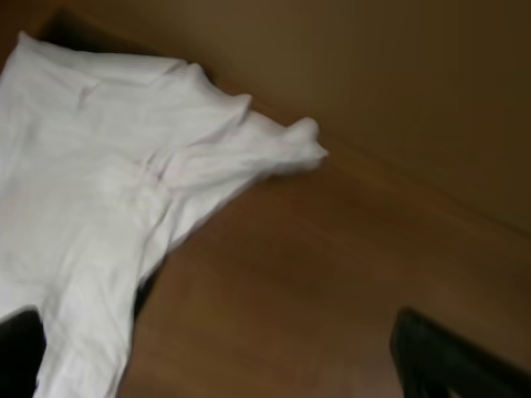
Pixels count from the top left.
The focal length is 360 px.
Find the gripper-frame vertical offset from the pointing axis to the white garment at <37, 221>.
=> The gripper should go 3.8 inches down.
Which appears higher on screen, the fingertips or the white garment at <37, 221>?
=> In the picture, the white garment at <37, 221> appears higher than the fingertips.
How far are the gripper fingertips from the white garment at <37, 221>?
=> My estimate: 11.8 inches.
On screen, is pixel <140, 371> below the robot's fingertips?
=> Yes.
